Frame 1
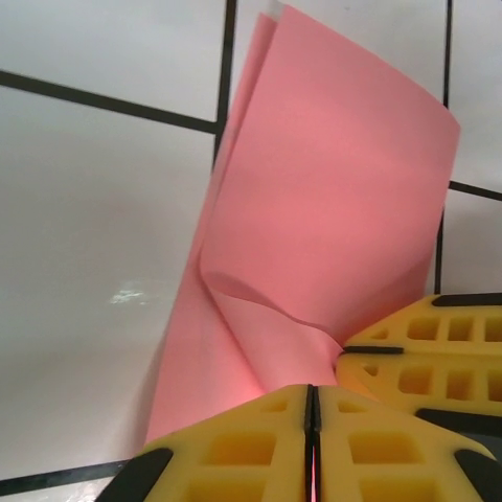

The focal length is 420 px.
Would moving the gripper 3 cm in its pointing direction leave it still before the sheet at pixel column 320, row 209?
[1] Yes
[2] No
[1] Yes
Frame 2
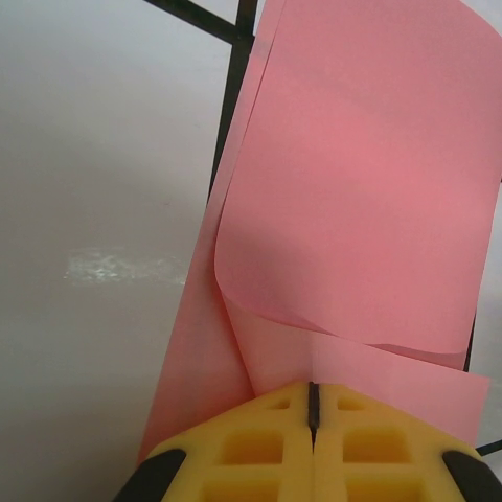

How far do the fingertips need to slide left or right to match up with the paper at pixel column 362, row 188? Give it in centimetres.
right: 1.2 cm
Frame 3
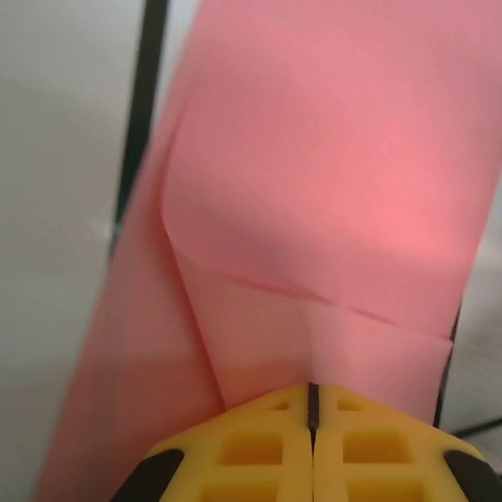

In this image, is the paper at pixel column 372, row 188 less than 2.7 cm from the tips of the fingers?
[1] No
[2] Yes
[1] No
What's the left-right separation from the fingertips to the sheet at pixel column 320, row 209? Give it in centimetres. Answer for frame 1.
right: 0.3 cm
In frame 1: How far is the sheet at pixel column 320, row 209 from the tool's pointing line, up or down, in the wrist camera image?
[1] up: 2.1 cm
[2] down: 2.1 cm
[1] up: 2.1 cm
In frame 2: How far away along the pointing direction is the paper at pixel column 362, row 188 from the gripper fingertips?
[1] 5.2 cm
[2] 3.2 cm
[2] 3.2 cm
